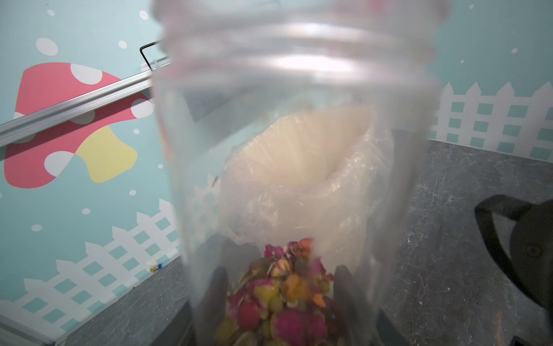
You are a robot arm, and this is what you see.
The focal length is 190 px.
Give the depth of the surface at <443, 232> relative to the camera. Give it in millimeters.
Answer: Its depth is about 394 millimeters.
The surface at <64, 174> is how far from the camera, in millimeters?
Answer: Approximately 417 millimeters.
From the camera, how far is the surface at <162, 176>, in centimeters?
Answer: The camera is 52.6 centimeters from the surface at <162, 176>.
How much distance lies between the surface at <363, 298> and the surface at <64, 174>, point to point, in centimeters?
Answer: It comes to 61.0 centimeters.
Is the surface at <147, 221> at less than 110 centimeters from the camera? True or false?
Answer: True.
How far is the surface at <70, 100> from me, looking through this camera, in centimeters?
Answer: The depth is 37.6 centimeters.
